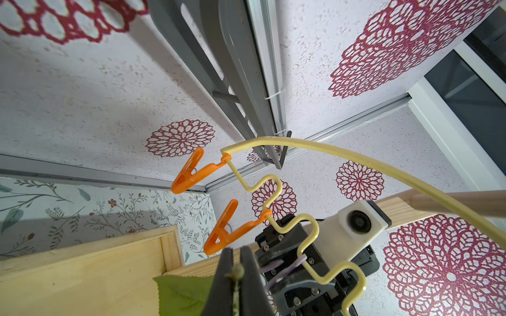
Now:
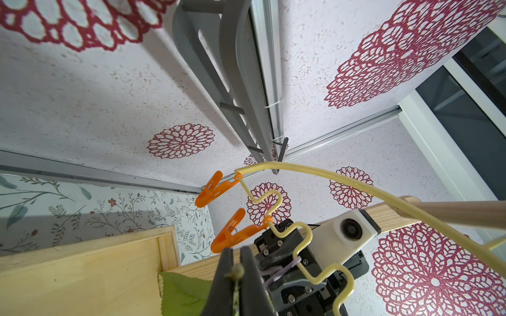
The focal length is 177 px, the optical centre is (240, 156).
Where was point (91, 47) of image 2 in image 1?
[75, 39]
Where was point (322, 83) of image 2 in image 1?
[326, 71]
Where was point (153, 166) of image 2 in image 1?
[154, 165]
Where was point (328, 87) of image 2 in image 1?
[332, 75]
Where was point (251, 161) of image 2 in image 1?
[254, 157]
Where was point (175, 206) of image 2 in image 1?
[178, 205]
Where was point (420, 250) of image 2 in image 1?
[434, 244]
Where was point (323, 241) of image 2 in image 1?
[328, 235]
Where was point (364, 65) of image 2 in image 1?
[370, 50]
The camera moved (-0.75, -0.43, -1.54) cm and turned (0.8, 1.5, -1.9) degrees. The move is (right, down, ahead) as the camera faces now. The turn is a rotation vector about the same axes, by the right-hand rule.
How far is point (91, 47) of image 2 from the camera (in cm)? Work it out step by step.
Same point in image 1: (75, 39)
Lens distortion: small, but non-square pixels can throw off triangulation
Estimated depth: about 19.4 cm
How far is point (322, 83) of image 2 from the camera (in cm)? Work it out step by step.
Same point in image 1: (326, 71)
Lens distortion: small
With the camera's turn undone = (326, 71) rotated by (-0.8, -1.5, 1.9) degrees = (322, 78)
Parallax in y = 78 - 83 = -5 px, too small to triangulate
Estimated depth: about 40.7 cm
